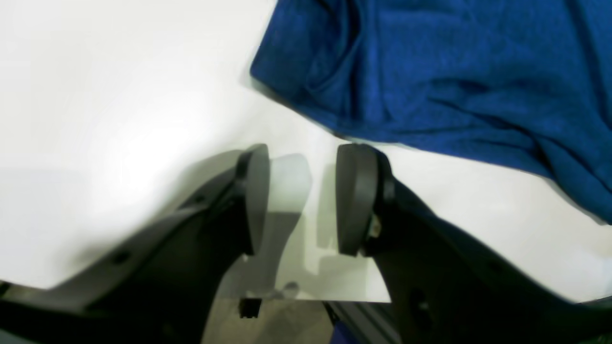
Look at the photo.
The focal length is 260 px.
Of the spot at pixel (312,18) and the spot at pixel (501,105), the more distant from the viewpoint is the spot at pixel (501,105).
Of the spot at pixel (484,90) and the spot at pixel (333,51), nearest the camera position is the spot at pixel (333,51).
Between the T-shirt seen at (454,62) and the spot at pixel (92,191), the one that lies farther from the camera is the T-shirt seen at (454,62).
The real-world distance between the spot at pixel (259,111) and the T-shirt seen at (454,62) is approximately 12 centimetres.
